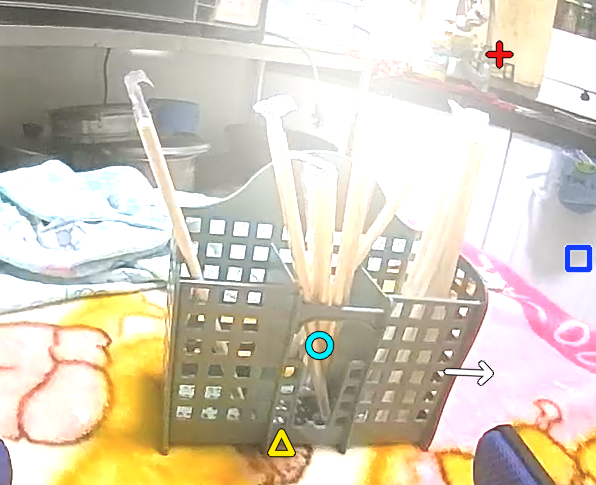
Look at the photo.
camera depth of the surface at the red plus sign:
184.1 cm
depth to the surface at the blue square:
137.9 cm
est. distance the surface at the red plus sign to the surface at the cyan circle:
183.4 cm
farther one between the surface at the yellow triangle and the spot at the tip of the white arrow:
The spot at the tip of the white arrow
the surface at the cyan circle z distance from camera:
30.7 cm
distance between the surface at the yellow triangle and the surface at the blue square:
130.2 cm
